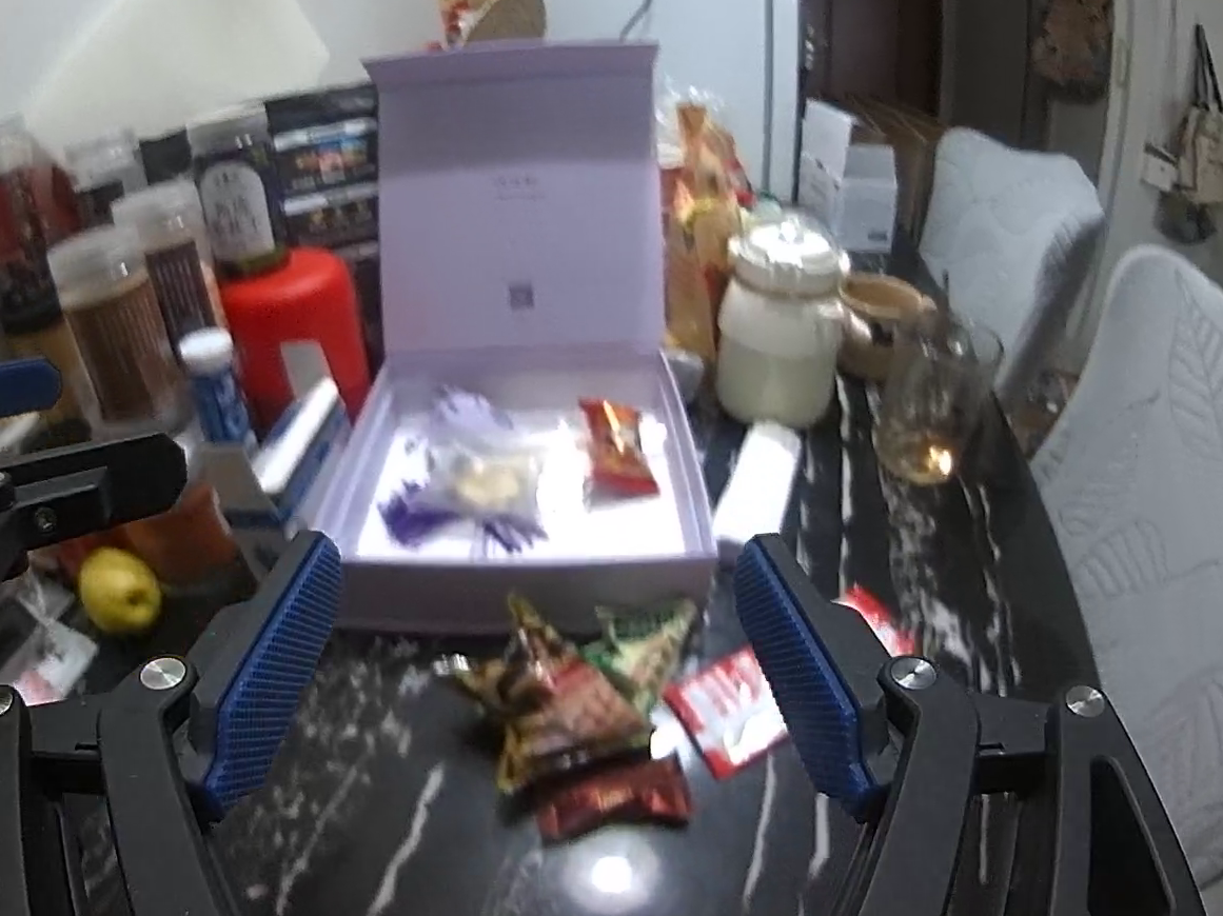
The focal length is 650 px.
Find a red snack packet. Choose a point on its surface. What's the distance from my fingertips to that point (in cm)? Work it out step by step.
Where the fingertips would meet: at (544, 542), depth ≈ 12.9 cm
Red snack packet: at (613, 426), depth ≈ 43.8 cm
Ahead = object depth − fingertip depth = 43.8 − 12.9 = 30.9 cm
Right of the fingertips ≈ 5.0 cm
Down from the fingertips ≈ 0.6 cm
Total distance = √(ahead² + right² + down²) = √(30.9² + 5.0² + 0.6²) = 31.3 cm
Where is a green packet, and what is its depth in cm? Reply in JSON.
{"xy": [643, 645], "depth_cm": 31.0}
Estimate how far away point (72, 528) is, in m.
0.101
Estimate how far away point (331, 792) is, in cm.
25.5
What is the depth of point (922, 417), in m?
0.403
